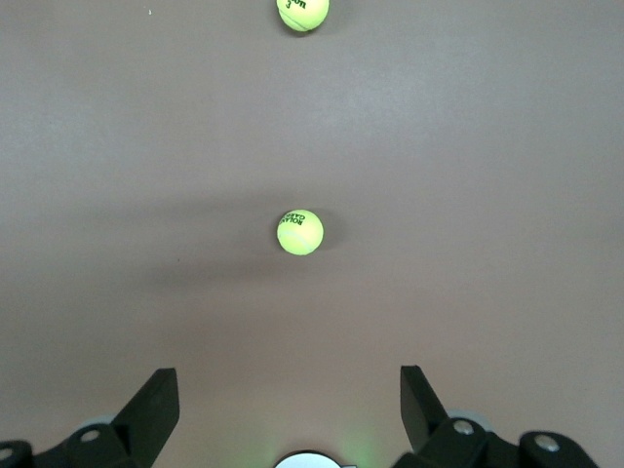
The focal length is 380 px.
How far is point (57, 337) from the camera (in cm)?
65.1
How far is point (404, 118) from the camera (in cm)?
55.8
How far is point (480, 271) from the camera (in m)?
0.617
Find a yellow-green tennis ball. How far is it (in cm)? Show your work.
Location: (299, 228)
Edges: (277, 232), (323, 232)
Apparent size = 323 - 277 = 46 px
Physical size: about 6.7 cm
Distance = focal length * physical size / apparent size = 380 * 6.7 / 46 = 55.3 cm
